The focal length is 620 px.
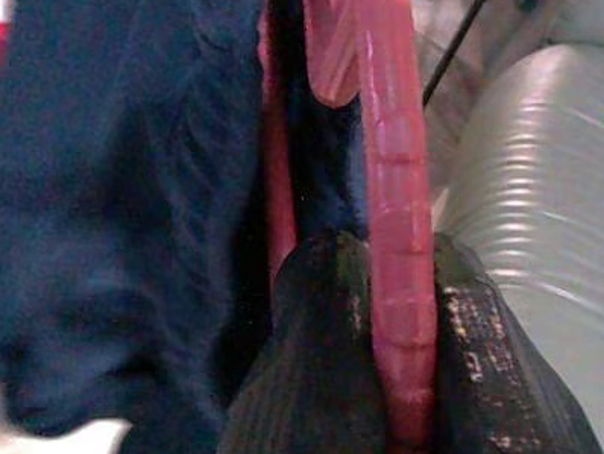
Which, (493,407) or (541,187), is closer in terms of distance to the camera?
(493,407)

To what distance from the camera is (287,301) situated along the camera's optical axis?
7.1cm

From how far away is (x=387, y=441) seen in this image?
2.46 inches

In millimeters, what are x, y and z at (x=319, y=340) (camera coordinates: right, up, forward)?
(2, -12, 64)

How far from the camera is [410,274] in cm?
6.2

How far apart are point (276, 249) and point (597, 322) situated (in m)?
0.485

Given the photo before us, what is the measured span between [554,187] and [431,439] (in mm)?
593

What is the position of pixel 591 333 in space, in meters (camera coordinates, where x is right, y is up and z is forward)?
(0.242, -0.089, 0.500)

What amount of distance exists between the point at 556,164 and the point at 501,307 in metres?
0.609

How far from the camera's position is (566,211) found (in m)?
0.581

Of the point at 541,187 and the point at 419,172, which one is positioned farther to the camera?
the point at 541,187

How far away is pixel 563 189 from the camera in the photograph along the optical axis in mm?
600

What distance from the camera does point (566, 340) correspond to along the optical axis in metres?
0.488

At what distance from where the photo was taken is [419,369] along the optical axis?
0.062 m

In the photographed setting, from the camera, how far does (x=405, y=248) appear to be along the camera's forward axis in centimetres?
6.2

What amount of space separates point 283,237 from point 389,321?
4.4cm

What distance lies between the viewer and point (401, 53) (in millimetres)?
61

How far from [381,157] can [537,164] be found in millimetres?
613

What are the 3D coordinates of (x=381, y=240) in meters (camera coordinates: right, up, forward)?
(0.008, -0.001, 0.063)

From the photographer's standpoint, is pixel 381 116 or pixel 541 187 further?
pixel 541 187
